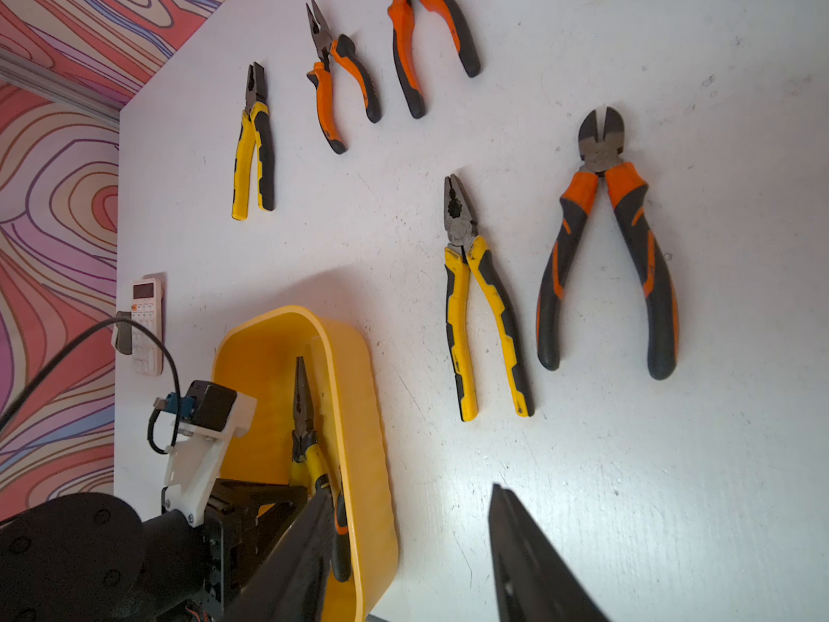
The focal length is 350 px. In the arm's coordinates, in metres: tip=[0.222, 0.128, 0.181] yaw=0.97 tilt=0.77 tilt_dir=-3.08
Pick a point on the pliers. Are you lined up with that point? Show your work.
Pliers: pixel (468, 253)
Going straight down, the gripper lands at: (549, 417)
Error right in the image ≈ -0.050 m
Error up in the image ≈ 0.110 m
Image right, in the arm's axes = (cos(yaw), sin(yaw)) = (cos(0.97), sin(0.97)) = (0.565, 0.825)
Image up, in the arm's axes = (-sin(yaw), cos(yaw)) = (-0.825, 0.565)
Move = error right × image right + error up × image up = -0.050 × (0.565, 0.825) + 0.110 × (-0.825, 0.565) = (-0.119, 0.021) m
Goal = tip + move = (0.222, 0.128) + (-0.119, 0.021) = (0.103, 0.149) m
Distance to move = √((-0.119)² + 0.021²) = 0.121 m
Lined up (within 0.02 m)? 0.121 ≥ 0.02, so no
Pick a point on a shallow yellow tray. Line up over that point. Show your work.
Shallow yellow tray: pixel (261, 348)
Going straight down, the gripper lands at: (549, 417)
Error right in the image ≈ -0.285 m
Error up in the image ≈ 0.045 m
Image right, in the arm's axes = (cos(yaw), sin(yaw)) = (cos(0.97), sin(0.97)) = (0.565, 0.825)
Image up, in the arm's axes = (-sin(yaw), cos(yaw)) = (-0.825, 0.565)
Move = error right × image right + error up × image up = -0.285 × (0.565, 0.825) + 0.045 × (-0.825, 0.565) = (-0.198, -0.210) m
Goal = tip + move = (0.222, 0.128) + (-0.198, -0.210) = (0.024, -0.082) m
Distance to move = √((-0.198)² + (-0.210)²) = 0.289 m
Lined up already (within 0.02 m)? 0.289 ≥ 0.02, so no
